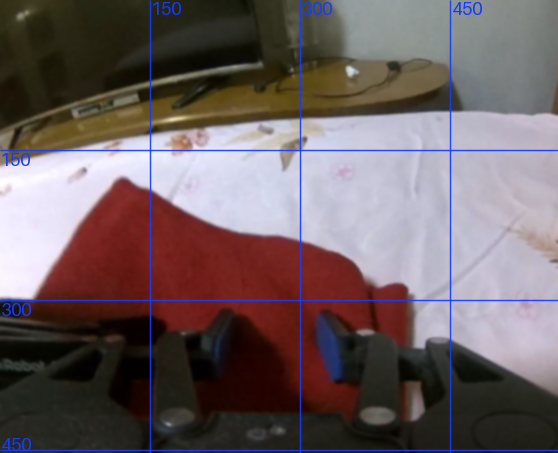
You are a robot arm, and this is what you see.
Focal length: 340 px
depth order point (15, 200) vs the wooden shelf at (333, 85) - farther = the wooden shelf at (333, 85)
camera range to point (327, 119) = 41.1 centimetres
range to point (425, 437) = 4.7 centimetres
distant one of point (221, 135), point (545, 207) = point (221, 135)
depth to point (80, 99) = 90.1 centimetres
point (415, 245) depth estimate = 23.8 centimetres
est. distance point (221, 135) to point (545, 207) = 37.7 centimetres
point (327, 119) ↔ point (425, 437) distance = 40.2 centimetres
